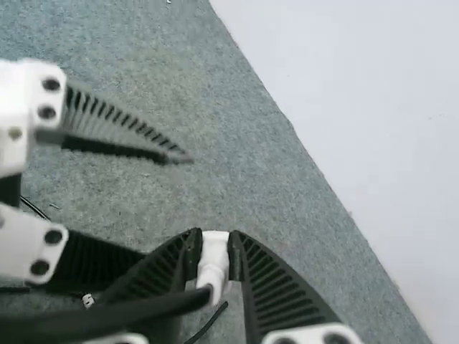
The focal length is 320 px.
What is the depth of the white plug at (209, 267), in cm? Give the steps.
Real span ~ 1.1 cm
Opposite edges: (197, 267), (229, 269)
Span in pixels = sqrt((229 - 197)**2 + (269 - 267)**2) = 32 px
Depth = focal length * real span / span in pixels = 320 * 1.1 / 32 = 11.0 cm
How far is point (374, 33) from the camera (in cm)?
42.3
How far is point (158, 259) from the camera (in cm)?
9.9
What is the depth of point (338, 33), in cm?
44.5
